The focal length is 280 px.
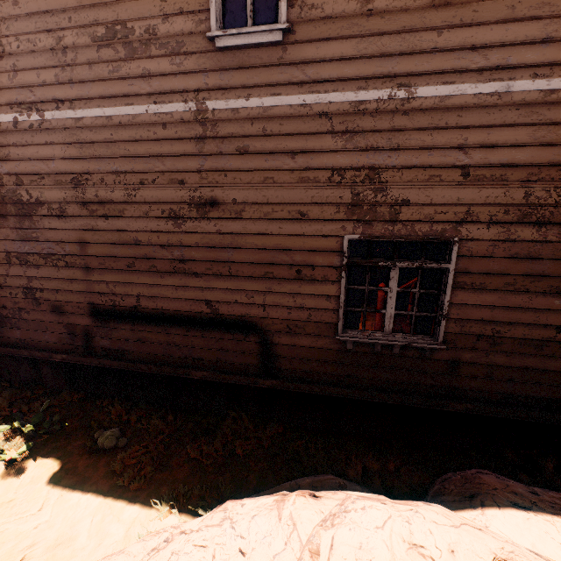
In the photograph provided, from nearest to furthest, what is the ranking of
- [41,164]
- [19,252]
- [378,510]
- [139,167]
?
[378,510]
[139,167]
[41,164]
[19,252]

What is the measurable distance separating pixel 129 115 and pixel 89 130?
0.71 m

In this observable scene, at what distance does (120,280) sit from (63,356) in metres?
2.04

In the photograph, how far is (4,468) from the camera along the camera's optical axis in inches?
161

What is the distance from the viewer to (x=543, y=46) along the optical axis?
2.96 meters

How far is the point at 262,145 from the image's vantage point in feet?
12.2

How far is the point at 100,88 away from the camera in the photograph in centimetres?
395

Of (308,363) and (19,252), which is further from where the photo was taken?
(19,252)

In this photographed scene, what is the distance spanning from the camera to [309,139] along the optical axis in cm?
361

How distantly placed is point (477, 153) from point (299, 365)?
3672 millimetres

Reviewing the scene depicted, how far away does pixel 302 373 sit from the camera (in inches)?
176

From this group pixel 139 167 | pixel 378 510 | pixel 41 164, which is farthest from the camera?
pixel 41 164

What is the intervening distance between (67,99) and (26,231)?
2313 mm

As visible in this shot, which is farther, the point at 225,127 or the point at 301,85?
the point at 225,127

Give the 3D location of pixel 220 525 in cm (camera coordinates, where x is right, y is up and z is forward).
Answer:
(-53, -218, 250)

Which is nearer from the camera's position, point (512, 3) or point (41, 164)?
point (512, 3)

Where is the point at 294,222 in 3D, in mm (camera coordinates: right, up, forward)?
(202, 812, 3908)

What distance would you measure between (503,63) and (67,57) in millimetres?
5539

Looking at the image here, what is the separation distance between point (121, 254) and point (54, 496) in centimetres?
342

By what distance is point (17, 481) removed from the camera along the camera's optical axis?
3902mm

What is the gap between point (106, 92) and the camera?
394 cm

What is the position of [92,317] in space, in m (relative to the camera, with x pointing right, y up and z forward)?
(-3.35, -0.66, 5.00)

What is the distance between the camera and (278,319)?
170 inches
